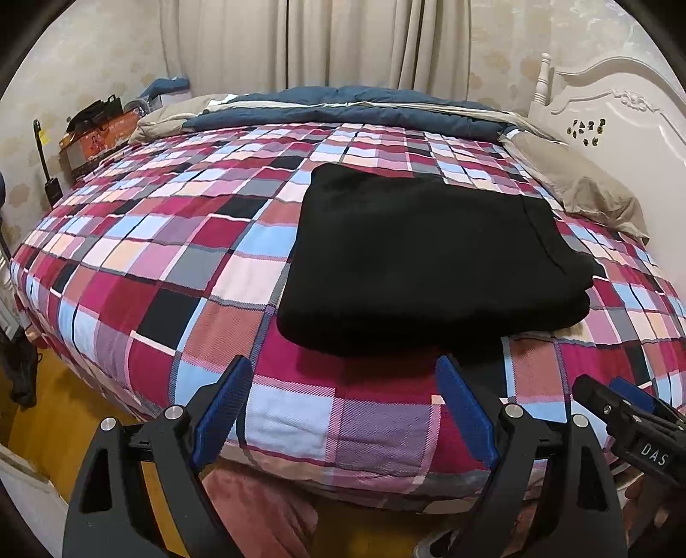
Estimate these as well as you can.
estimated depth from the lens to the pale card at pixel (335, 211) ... No pale card in this image.
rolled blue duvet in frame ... Yes.
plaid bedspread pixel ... (163, 266)
